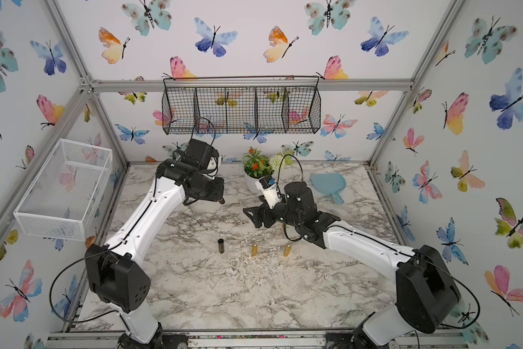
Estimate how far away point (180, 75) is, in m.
0.947
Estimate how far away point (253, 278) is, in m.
0.889
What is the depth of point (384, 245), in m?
0.512
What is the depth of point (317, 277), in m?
0.892
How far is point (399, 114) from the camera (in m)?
1.037
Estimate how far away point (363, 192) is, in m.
1.133
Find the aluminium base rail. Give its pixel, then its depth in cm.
(62, 348), 76.3 cm
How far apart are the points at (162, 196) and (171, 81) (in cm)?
60.2
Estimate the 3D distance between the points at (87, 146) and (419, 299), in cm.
87.7
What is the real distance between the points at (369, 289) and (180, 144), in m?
0.941
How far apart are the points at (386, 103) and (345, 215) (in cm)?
47.1
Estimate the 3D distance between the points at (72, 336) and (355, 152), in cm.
130.4
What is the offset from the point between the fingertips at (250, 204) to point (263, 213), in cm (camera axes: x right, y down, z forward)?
3.0, 1.9, -10.3
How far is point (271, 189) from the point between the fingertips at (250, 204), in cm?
13.1
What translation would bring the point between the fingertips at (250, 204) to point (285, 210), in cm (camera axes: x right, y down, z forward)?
8.9, 0.9, -11.6
